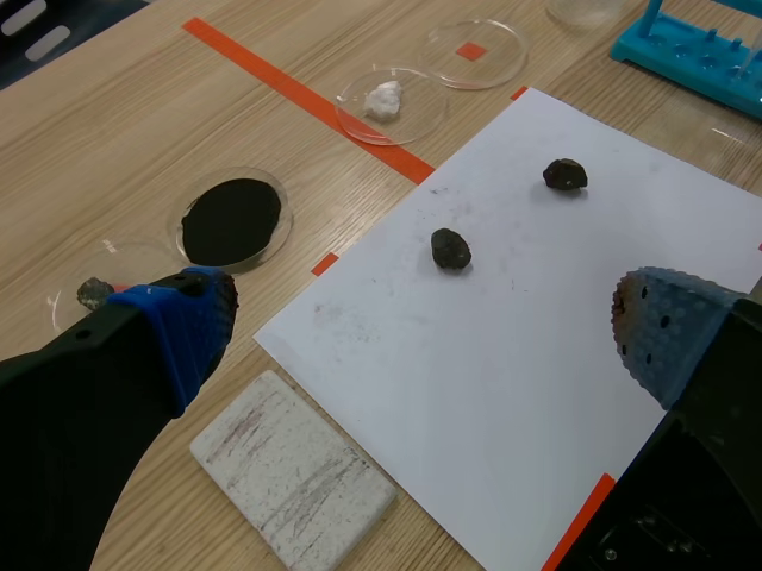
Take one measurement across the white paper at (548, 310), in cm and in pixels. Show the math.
Actual span ≈ 21.1 cm
Opposite edges: (422, 184), (658, 420)
Span in pixels = √((658 − 422)² + (420 − 184)²) = 334 px
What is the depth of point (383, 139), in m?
0.365
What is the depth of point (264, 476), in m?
0.240
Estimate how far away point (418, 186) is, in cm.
34.0
